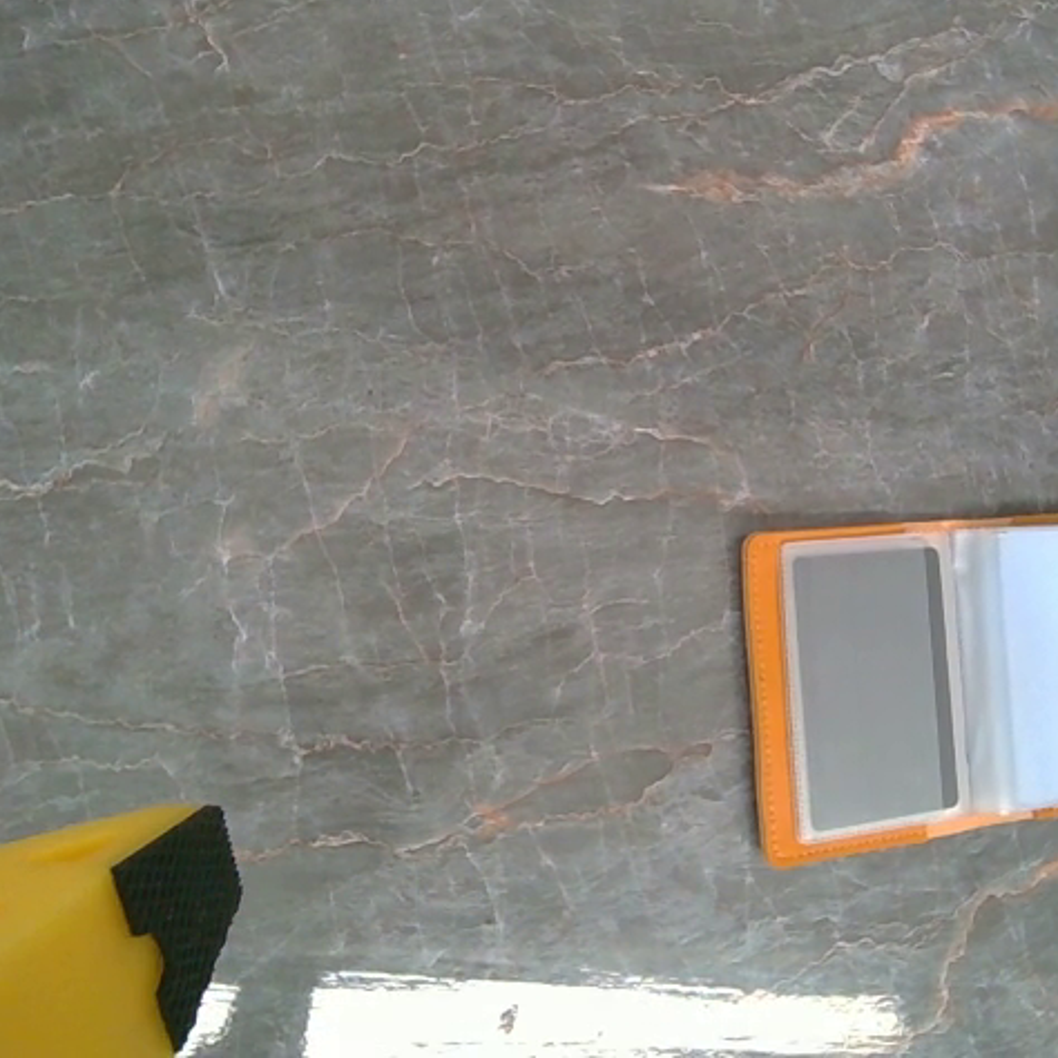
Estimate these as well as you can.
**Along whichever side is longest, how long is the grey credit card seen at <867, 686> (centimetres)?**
9cm

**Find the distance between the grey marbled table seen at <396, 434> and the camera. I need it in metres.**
0.26m

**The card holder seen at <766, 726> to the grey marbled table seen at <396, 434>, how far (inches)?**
6in

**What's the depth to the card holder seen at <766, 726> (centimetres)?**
27cm

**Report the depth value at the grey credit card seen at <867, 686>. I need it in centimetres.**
28cm

